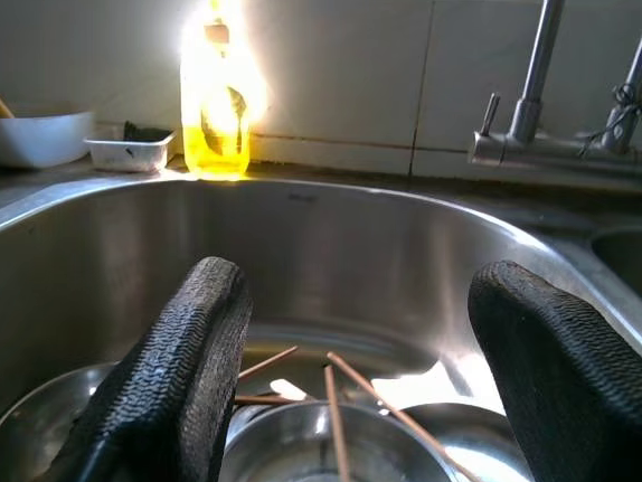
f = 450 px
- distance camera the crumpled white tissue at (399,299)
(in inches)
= crumpled white tissue not visible
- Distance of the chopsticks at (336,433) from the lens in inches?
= 13.7
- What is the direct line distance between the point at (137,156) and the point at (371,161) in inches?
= 10.5
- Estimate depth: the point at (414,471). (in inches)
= 12.8
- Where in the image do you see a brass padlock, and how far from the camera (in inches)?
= not in the image
